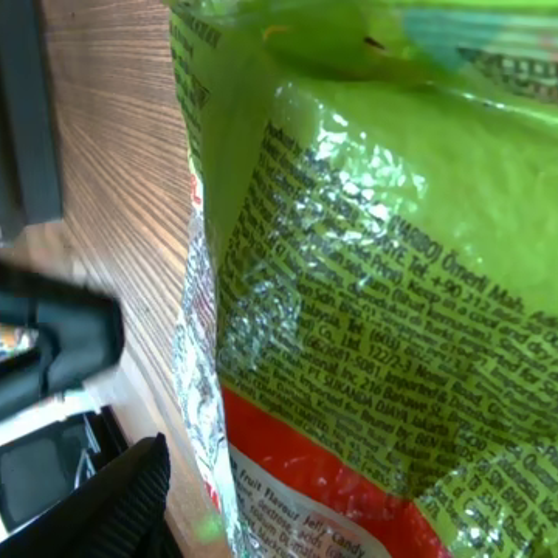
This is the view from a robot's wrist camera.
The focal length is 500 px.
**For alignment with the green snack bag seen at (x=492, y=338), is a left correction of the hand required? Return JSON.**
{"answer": false}

